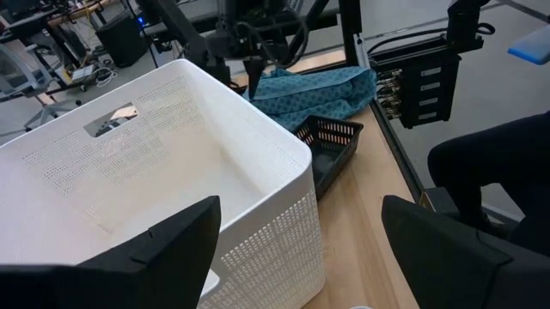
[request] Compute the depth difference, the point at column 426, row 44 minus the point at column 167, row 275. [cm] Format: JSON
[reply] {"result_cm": 58.8}
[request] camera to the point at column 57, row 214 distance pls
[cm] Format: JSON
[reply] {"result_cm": 40.6}
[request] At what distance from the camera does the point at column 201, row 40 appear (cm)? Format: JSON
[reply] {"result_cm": 53.1}
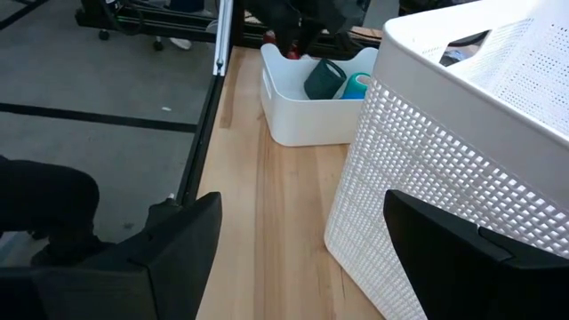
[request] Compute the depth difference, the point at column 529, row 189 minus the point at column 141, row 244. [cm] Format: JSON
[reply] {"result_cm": 5.3}
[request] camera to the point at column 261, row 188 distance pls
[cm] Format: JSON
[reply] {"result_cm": 33.2}
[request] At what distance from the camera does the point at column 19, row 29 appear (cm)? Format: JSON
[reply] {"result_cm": 196.3}
